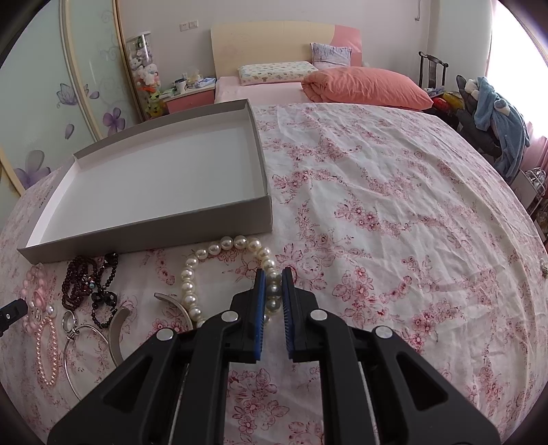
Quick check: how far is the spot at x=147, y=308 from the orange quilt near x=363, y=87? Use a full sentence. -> The spot at x=147, y=308 and the orange quilt near x=363, y=87 sit about 115.1 centimetres from each other.
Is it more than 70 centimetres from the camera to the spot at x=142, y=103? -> yes
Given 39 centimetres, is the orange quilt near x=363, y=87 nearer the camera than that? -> no
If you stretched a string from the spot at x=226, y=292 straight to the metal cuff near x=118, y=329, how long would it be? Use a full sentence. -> The spot at x=226, y=292 and the metal cuff near x=118, y=329 sit about 8.6 centimetres from each other.
